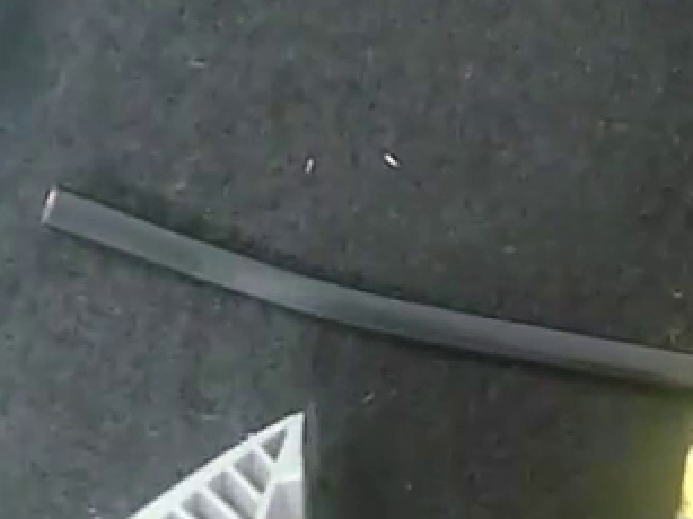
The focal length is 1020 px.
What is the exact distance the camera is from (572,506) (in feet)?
0.45

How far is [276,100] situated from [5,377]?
0.05 metres

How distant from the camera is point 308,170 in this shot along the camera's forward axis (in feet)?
0.44

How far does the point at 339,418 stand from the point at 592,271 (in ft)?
0.13

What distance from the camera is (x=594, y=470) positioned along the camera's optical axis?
138mm

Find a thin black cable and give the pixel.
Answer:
[518, 337]

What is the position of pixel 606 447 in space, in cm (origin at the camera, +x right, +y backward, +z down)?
(3.6, -13.8, 2.6)

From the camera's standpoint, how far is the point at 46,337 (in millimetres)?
133

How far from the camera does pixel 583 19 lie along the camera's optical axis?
0.14 meters

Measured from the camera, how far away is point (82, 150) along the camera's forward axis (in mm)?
132

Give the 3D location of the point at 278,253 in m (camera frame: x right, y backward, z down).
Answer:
(-0.009, -0.134, -0.001)

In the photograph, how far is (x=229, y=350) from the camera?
0.13m

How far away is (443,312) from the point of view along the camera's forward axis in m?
0.14

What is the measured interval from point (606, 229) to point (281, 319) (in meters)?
0.04

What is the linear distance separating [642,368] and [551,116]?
0.04 meters
